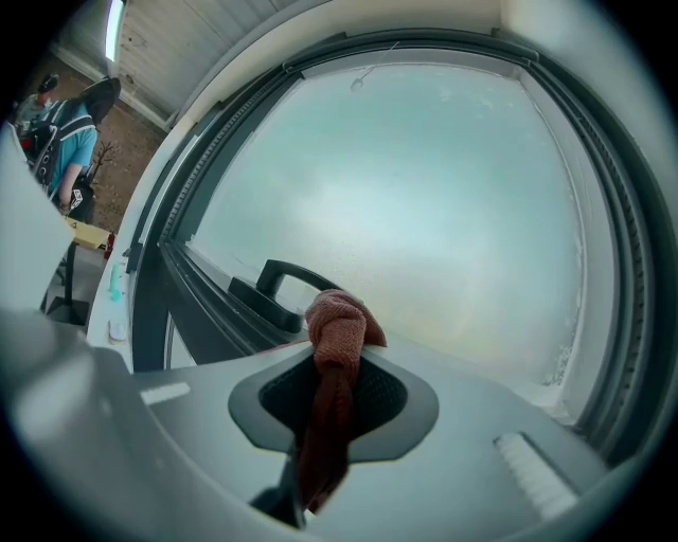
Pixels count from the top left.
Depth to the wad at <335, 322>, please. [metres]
Roughly 0.092 metres.
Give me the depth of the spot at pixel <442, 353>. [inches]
Roughly 5.0 inches.
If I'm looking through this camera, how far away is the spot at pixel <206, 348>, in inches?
Roughly 5.5 inches.
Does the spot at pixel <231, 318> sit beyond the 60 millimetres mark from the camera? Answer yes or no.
Yes.
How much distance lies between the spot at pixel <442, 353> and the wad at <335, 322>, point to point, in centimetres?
Roughly 11.7 centimetres.
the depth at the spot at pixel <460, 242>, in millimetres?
Roughly 143 millimetres.
